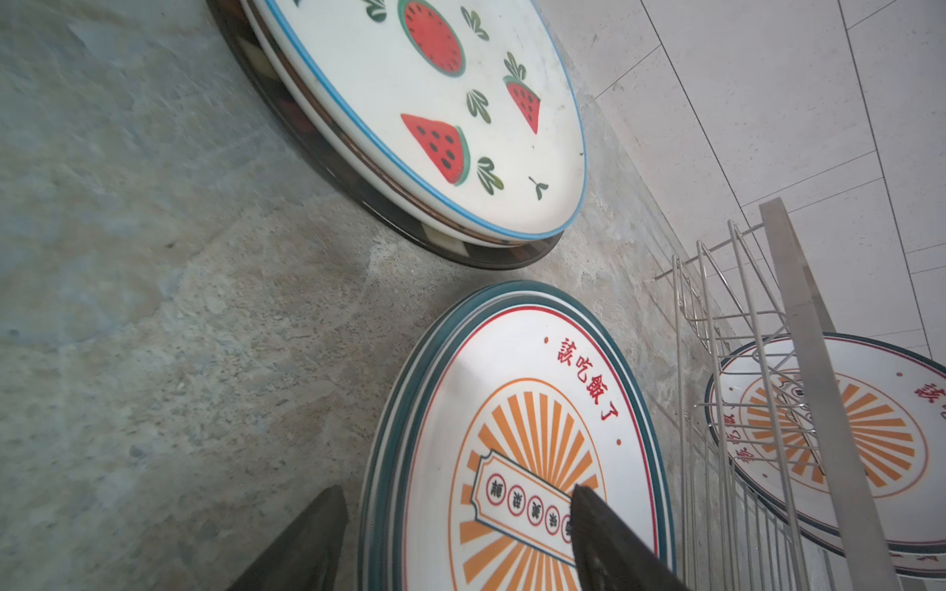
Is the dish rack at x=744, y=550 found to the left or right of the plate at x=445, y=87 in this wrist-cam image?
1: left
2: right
2: right
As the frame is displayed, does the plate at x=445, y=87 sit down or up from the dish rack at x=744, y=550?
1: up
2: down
1: up
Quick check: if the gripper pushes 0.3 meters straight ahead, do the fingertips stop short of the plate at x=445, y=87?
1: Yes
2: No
2: No
